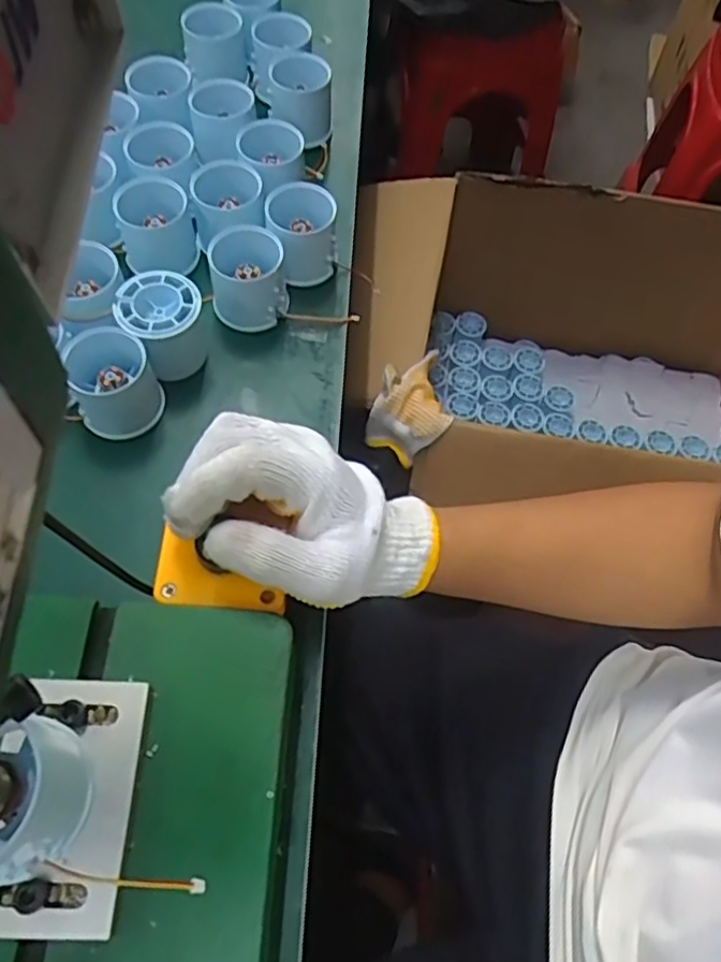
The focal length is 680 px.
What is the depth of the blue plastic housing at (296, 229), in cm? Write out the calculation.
Edge pixels: (300, 181), (300, 288)
Real size ≈ 7.9 cm
Size in pixels = 288 - 181 = 107 px
Depth = focal length · real size / size in pixels = 680 · 7.9 / 107 = 50.2 cm
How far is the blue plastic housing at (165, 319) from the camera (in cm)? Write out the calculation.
Edge pixels: (162, 270), (162, 382)
Real size ≈ 7.5 cm
Size in pixels = 382 - 270 = 112 px
Depth = focal length · real size / size in pixels = 680 · 7.5 / 112 = 45.5 cm
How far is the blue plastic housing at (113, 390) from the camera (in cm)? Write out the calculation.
Edge pixels: (87, 329), (137, 437)
Real size ≈ 7.7 cm
Size in pixels = √((137 - 87)² + (437 - 329)²) = 119 px
Depth = focal length · real size / size in pixels = 680 · 7.7 / 119 = 44.0 cm
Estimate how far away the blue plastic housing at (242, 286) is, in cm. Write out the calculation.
Edge pixels: (247, 225), (247, 333)
Real size ≈ 7.7 cm
Size in pixels = 333 - 225 = 108 px
Depth = focal length · real size / size in pixels = 680 · 7.7 / 108 = 48.5 cm
